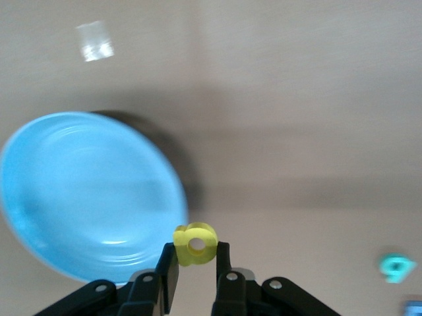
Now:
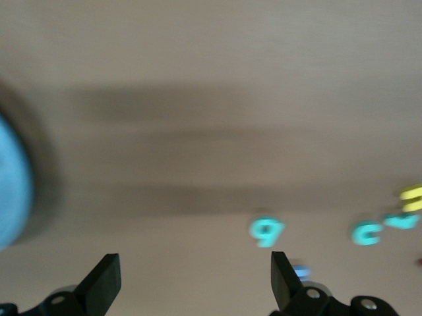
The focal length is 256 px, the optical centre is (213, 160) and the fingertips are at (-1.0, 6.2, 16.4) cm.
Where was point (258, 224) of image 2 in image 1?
[389, 262]
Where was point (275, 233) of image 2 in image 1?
[407, 270]
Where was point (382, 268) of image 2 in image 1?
out of view
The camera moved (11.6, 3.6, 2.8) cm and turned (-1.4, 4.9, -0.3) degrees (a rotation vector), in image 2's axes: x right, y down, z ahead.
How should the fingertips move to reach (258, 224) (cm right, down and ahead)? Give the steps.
Same point in image 1: (389, 262)
Lens distortion: small
Corrected for the turn = (389, 262) rotated by (1.4, -4.9, 0.3) degrees = (357, 251)
Parallax in x = 357 - 258 = 99 px
Pixels from centre = 357 - 213 = 144 px
Depth = (focal length * move right - pixels from centre * move ahead) / parallax = (256 * 11.6 - 144 * 2.8) / 99 = (2969.6 - 403.2) / 99 = 2566.4 / 99 = 25.9 cm
Right of the camera = (x - centre x) * depth / focal length = (258 - 213) * 25.9 / 256 = 4.6 cm
Down from the camera = (y - centre y) * depth / focal length = (224 - 160) * 25.9 / 256 = 6.5 cm
From the fingertips = (right, down, depth) - fingertips = (4.6, 6.5, 25.9) - (-1.0, 6.2, 16.4) = (5.6, 0.3, 9.5) cm
Is that point where the fingertips would close? no
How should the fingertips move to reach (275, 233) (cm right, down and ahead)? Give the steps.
Same point in image 1: (407, 270)
Lens distortion: small
Corrected for the turn = (407, 270) rotated by (1.4, -4.9, 0.3) degrees = (372, 258)
Parallax in x = 372 - 275 = 97 px
Pixels from centre = 372 - 213 = 159 px
Depth = (focal length * move right - pixels from centre * move ahead) / parallax = (256 * 11.6 - 159 * 2.8) / 97 = (2969.6 - 445.2) / 97 = 2524.4 / 97 = 26.0 cm
Right of the camera = (x - centre x) * depth / focal length = (275 - 213) * 26.0 / 256 = 6.3 cm
Down from the camera = (y - centre y) * depth / focal length = (233 - 160) * 26.0 / 256 = 7.4 cm
From the fingertips = (right, down, depth) - fingertips = (6.3, 7.4, 26.0) - (-1.0, 6.2, 16.4) = (7.3, 1.2, 9.6) cm
Is that point where the fingertips would close? no
